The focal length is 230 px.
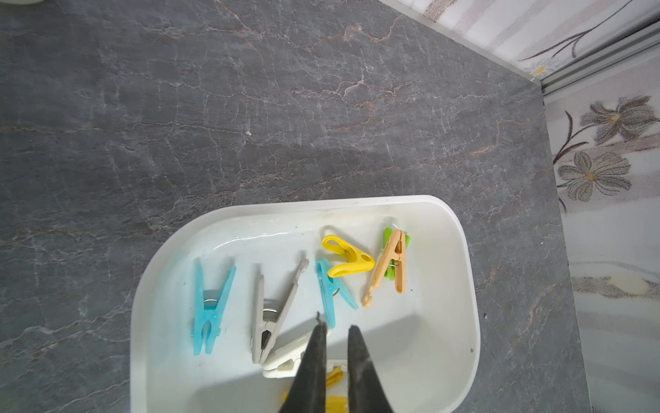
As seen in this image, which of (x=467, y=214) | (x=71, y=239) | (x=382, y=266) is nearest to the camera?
(x=71, y=239)

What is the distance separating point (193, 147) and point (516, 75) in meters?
0.566

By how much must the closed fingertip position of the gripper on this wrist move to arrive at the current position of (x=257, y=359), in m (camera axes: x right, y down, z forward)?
(-0.058, 0.057, 0.076)

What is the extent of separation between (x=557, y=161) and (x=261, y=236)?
679 millimetres

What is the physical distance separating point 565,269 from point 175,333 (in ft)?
2.007

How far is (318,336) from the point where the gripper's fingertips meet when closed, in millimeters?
9

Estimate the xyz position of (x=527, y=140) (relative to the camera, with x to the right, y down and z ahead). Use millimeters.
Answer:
(362, -112, 433)

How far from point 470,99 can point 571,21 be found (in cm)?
24.7

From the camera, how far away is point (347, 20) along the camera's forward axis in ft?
0.882

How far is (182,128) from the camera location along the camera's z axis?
0.587 ft

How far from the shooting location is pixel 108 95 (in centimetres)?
16.1

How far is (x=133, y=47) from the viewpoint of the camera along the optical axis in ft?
0.561

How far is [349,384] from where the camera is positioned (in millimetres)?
70

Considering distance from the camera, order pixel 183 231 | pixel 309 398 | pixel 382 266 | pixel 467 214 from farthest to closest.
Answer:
pixel 467 214, pixel 382 266, pixel 183 231, pixel 309 398

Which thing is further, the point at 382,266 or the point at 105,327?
the point at 382,266

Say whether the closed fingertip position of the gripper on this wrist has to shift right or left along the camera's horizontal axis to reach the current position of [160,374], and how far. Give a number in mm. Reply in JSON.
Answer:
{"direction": "left", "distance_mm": 91}

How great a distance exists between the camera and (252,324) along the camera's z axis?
0.181 m

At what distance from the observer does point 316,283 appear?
0.209 meters

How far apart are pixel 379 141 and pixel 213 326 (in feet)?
0.746

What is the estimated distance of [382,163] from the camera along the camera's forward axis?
0.265 metres

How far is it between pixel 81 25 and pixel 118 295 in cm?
17.5

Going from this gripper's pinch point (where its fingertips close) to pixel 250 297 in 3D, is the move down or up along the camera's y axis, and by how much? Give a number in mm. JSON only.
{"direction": "down", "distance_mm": 19}

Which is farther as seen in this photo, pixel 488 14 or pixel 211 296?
pixel 488 14

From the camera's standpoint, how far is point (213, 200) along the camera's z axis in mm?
182

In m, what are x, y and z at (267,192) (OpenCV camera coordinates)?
(-0.059, -0.009, 0.201)

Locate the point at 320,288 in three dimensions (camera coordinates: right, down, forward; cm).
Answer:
(-1.3, 7.0, 20.6)

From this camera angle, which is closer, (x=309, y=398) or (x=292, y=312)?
(x=309, y=398)
